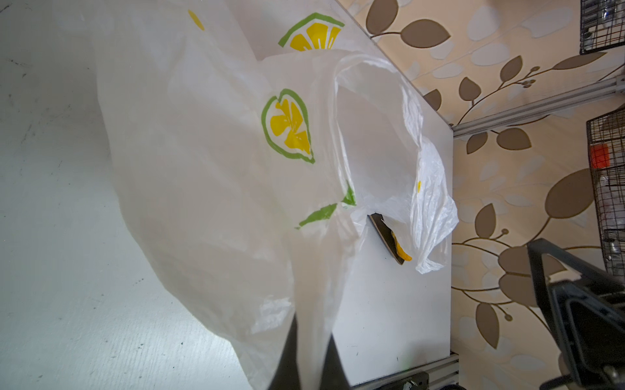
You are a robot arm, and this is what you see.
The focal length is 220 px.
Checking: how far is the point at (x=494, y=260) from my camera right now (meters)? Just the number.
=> 0.674
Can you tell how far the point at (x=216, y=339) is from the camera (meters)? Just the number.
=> 0.271
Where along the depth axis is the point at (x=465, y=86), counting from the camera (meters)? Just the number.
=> 0.656
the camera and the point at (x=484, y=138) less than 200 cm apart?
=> Yes.
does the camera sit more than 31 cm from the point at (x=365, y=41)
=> Yes.
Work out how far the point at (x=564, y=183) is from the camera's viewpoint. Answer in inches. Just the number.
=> 23.6
